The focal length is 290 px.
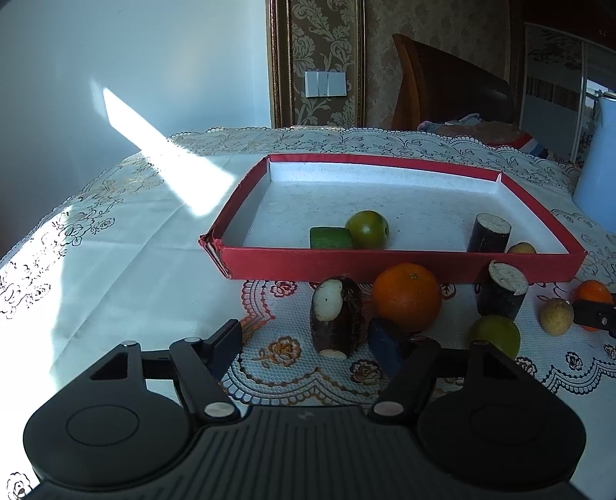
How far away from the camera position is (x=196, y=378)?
7.3 centimetres

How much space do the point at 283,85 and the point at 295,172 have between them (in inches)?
23.30

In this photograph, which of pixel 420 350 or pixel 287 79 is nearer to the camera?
pixel 420 350

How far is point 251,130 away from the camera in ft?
1.990

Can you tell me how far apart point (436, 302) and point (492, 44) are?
8.358 ft

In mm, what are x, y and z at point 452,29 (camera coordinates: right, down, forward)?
(865, -1330, 1118)

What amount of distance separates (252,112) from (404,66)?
28.48 inches

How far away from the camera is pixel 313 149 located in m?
0.469

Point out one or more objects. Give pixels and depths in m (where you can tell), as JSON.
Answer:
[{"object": "green round fruit", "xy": [366, 229], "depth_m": 0.209}, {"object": "green wedge", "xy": [331, 239], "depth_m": 0.187}, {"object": "red tray", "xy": [385, 265], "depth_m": 0.176}, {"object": "brown fruit", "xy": [556, 315]}, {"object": "sunlit strip", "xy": [162, 162], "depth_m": 0.454}, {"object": "cane stub", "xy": [489, 233], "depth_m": 0.189}]

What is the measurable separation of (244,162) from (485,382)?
1.384ft

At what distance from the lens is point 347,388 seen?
0.136 meters

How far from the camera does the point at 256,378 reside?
14.1 centimetres

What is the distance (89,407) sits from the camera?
4.9 cm

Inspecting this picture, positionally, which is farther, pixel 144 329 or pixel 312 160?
pixel 312 160

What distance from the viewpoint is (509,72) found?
171.8 cm

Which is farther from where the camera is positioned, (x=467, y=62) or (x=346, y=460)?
(x=467, y=62)

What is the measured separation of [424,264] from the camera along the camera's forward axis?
177 mm

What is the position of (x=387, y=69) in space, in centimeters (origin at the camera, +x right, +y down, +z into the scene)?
(35.7, -80.7, 101.5)
